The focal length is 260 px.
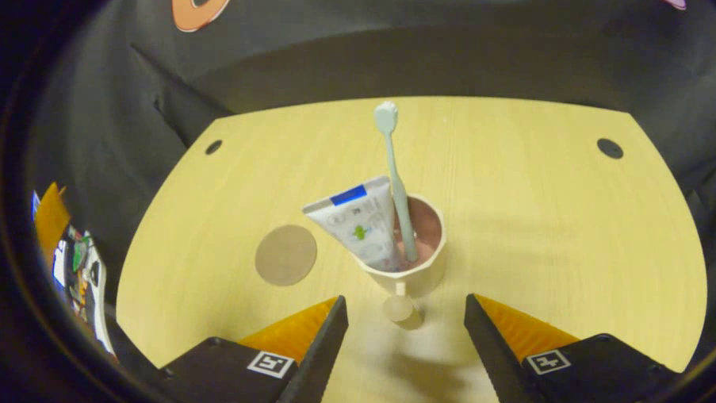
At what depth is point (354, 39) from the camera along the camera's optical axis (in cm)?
34.7

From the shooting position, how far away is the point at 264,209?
358 mm

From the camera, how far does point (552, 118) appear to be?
322 millimetres

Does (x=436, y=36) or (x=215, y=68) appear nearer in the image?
(x=436, y=36)

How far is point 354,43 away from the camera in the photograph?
0.355 m

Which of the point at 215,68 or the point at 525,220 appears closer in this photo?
the point at 525,220

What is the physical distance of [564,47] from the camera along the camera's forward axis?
222 millimetres

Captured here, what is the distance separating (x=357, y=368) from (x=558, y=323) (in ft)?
0.654

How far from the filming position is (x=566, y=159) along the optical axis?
26.5cm

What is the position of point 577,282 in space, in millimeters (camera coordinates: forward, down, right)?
(173, 100, 215)

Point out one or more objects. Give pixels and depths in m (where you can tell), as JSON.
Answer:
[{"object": "cup", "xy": [405, 259]}, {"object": "desktop", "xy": [556, 231], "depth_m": 0.216}]

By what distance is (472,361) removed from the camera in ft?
0.554

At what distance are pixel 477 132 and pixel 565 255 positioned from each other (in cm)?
24.4

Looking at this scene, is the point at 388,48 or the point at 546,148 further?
the point at 388,48

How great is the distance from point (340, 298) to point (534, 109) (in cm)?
46.0

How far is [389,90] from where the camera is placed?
1.440 ft

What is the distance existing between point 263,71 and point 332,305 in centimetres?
52.7

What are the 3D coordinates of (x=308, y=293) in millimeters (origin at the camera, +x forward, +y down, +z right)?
(260, 114, -57)
